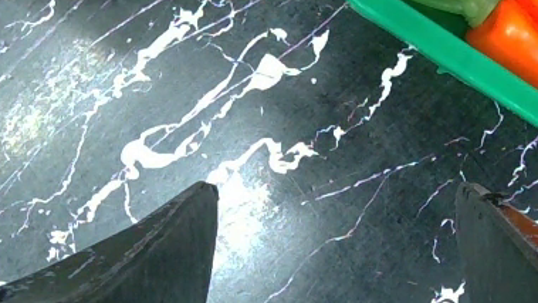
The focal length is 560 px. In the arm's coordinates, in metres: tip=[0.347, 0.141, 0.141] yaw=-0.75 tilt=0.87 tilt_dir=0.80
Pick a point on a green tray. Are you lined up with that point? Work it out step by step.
Green tray: at (435, 34)
Going straight down, the gripper lands at: (336, 165)
Offset right in the picture ~ 0.038 m
Offset up in the picture ~ 0.055 m
Picture right, in the arm's axes = (cos(yaw), sin(yaw)) = (cos(-0.75), sin(-0.75)) = (0.732, -0.682)
Picture up, in the arm's axes = (-sin(yaw), cos(yaw)) = (0.682, 0.732)
Move = offset right * picture right + offset up * picture up = 0.038 * (0.732, -0.682) + 0.055 * (0.682, 0.732) = (0.065, 0.014) m
New position = tip + move = (0.347, 0.141) + (0.065, 0.014) = (0.412, 0.155) m
Length of the move = sqrt(0.065**2 + 0.014**2) = 0.066 m
Lined up (within 0.02 m)? 0.066 >= 0.02, so no
